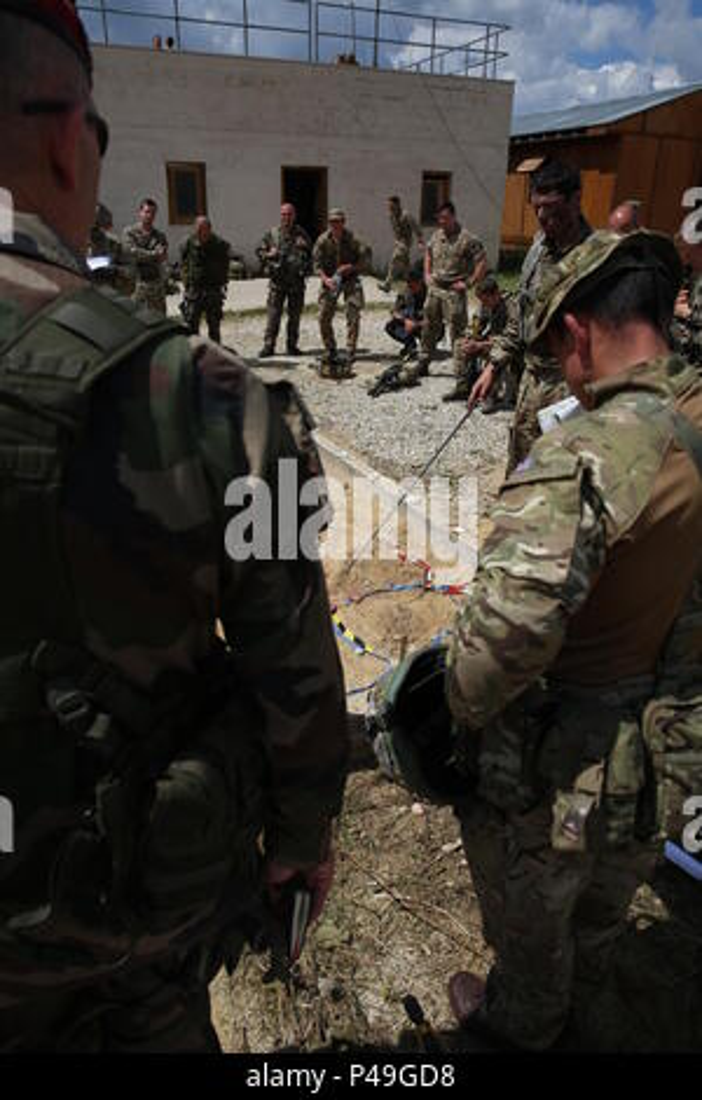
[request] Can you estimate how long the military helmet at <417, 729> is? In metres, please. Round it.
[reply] 0.31 m
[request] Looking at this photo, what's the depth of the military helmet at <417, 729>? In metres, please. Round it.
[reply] 2.10 m
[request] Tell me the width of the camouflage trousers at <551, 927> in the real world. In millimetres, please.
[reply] 379 mm
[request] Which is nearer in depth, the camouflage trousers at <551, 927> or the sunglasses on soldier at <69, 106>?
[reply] the sunglasses on soldier
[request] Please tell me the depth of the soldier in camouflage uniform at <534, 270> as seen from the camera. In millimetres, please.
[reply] 4104 mm
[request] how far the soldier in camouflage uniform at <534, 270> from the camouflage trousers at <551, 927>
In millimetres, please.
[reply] 2913 mm
